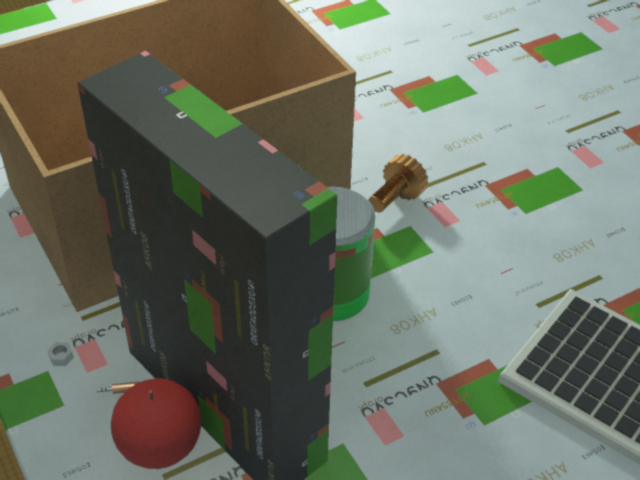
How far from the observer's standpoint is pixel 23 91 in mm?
990

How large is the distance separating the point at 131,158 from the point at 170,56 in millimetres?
395

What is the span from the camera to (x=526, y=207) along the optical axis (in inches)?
41.38

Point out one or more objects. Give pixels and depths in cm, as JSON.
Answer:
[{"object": "bolt", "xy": [400, 182], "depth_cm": 102.8}, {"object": "nut", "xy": [58, 349], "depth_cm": 90.4}]

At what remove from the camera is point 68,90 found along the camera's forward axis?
1.016 metres

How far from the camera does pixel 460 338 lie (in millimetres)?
926

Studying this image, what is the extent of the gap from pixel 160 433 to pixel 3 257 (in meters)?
0.311

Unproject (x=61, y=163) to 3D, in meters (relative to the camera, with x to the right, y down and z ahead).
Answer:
(-0.276, -0.082, 1.071)

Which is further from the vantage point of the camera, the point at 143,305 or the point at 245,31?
the point at 245,31

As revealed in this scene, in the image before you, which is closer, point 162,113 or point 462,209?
point 162,113

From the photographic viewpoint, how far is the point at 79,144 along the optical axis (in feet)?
3.500

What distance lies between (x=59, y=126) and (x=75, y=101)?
0.106ft

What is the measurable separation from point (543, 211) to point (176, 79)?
0.490m

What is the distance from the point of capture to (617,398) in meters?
0.861

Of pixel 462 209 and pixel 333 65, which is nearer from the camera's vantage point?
pixel 333 65

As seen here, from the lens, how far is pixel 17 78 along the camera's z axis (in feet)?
3.205

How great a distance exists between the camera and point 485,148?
3.665 feet

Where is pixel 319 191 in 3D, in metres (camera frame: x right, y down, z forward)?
(0.000, -0.030, 0.619)
